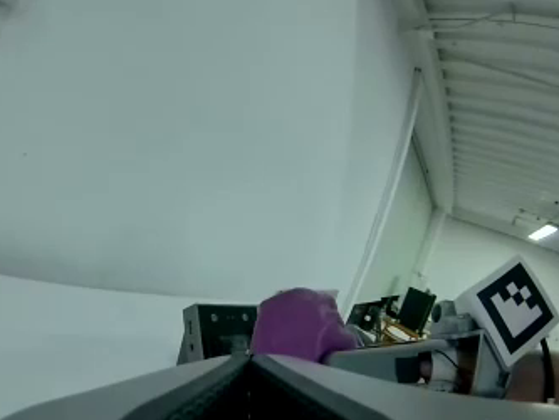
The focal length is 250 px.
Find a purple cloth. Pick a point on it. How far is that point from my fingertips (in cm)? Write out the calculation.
Where the fingertips would meet: pixel (262, 354), depth ≈ 11.0 cm
Purple cloth: pixel (297, 321), depth ≈ 20.9 cm
Ahead = object depth − fingertip depth = 20.9 − 11.0 = 9.9 cm
Right of the fingertips ≈ 3.7 cm
Down from the fingertips ≈ 1.8 cm
Distance = √(ahead² + right² + down²) = √(9.9² + 3.7² + 1.8²) = 10.7 cm
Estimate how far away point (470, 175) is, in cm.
280.7
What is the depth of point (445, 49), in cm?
136.2
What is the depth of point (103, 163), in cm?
47.6
